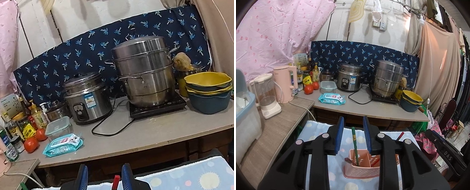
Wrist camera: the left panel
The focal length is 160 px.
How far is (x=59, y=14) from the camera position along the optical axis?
3.549ft

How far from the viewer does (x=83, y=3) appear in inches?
41.56

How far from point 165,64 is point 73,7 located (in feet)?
2.737

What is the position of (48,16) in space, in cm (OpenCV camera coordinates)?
(-51.2, -65.3, 108.4)

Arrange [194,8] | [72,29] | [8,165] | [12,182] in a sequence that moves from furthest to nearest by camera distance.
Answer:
[72,29] → [194,8] → [8,165] → [12,182]

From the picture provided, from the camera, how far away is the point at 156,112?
2.437 feet

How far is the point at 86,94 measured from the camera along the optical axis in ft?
2.737

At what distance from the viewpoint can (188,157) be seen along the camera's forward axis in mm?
707

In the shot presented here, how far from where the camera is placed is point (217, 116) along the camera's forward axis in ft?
1.942

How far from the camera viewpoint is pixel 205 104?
2.026 ft

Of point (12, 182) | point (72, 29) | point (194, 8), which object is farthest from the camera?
point (72, 29)

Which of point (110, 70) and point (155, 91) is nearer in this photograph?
point (155, 91)

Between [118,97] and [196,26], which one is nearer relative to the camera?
[196,26]

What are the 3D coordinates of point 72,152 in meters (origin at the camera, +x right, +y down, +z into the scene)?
(-0.190, 0.244, 0.638)

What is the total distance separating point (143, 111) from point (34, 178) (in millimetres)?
580

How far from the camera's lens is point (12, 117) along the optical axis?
97.0cm

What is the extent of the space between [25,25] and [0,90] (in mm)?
580

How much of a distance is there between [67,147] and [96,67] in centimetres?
60.3

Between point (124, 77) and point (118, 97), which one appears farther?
point (118, 97)

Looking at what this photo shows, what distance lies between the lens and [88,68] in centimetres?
108.1

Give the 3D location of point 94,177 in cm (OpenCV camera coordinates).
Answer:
(-11.3, 41.2, 72.9)

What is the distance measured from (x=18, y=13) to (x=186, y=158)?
5.256 feet

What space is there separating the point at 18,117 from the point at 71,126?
0.467m
